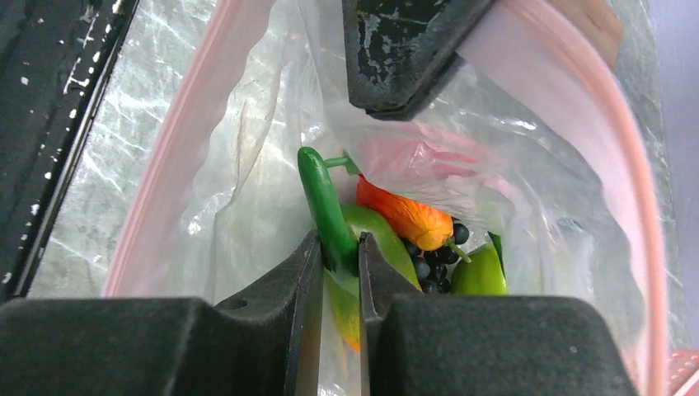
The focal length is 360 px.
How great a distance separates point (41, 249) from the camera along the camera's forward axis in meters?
0.20

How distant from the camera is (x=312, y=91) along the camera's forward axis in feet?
0.97

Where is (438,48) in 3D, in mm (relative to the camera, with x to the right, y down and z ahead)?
(15, -27, 65)

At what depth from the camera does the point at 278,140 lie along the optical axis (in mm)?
276

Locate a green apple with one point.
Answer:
[478,276]

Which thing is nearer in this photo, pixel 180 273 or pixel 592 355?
pixel 592 355

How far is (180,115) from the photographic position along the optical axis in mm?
247

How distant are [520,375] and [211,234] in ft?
0.79

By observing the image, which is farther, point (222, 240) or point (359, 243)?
point (222, 240)

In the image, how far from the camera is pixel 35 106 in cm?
21.1

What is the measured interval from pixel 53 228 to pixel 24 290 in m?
0.04

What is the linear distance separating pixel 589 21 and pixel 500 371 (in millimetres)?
626

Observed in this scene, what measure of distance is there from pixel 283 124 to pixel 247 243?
0.10 metres

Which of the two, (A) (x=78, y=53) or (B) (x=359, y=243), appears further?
(A) (x=78, y=53)

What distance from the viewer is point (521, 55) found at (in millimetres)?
68

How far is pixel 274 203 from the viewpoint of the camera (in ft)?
0.87

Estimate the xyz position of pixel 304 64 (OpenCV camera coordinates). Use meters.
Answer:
(-0.043, -0.110, 0.299)

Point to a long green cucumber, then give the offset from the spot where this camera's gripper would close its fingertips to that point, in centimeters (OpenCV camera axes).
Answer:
(323, 202), offset (-0.5, -1.7, -3.1)

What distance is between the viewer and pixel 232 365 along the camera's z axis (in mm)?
45
